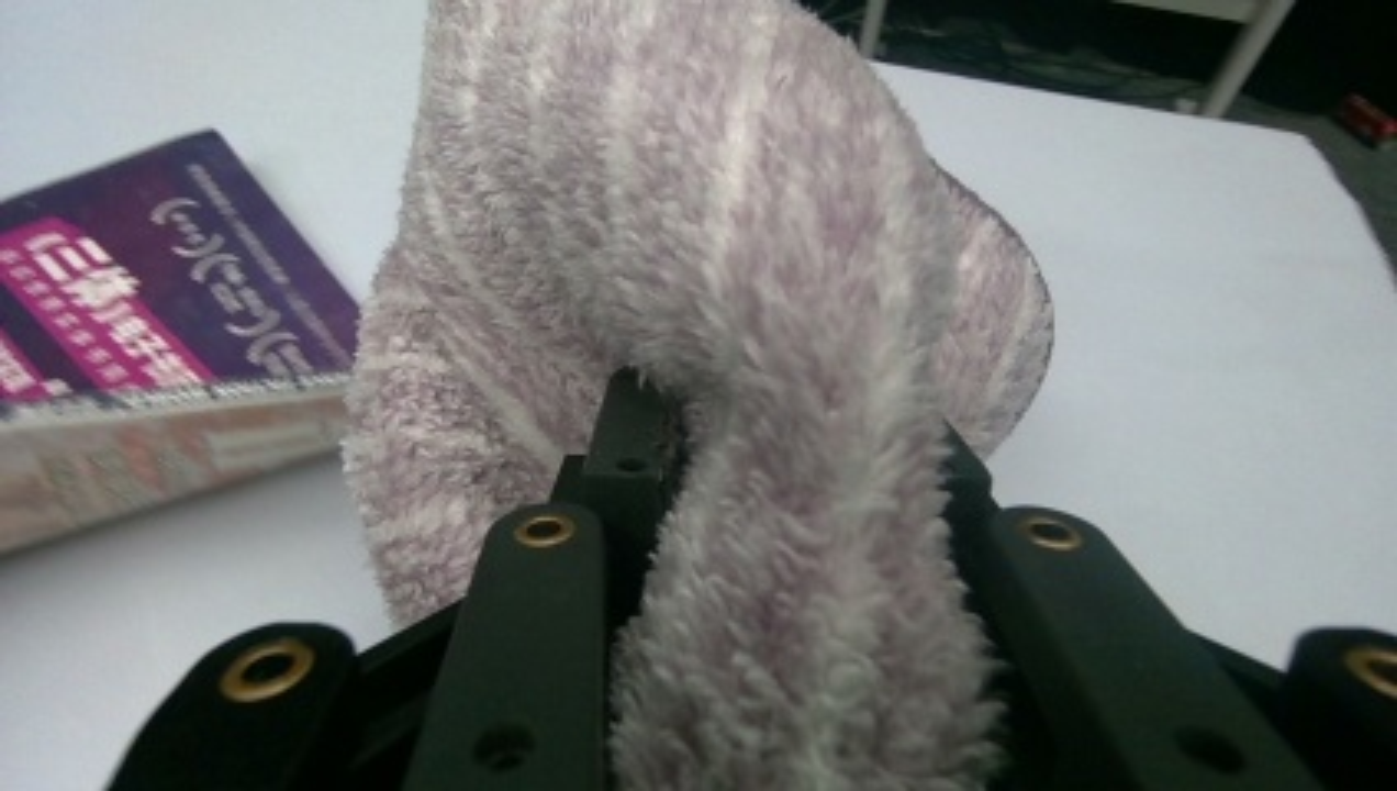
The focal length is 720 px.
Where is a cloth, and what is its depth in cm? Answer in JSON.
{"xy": [742, 331], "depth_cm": 7.4}
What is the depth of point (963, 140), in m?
0.31
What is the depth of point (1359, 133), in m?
1.62
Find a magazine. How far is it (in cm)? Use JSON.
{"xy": [149, 311], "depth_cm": 21.9}
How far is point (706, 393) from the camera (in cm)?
8.2
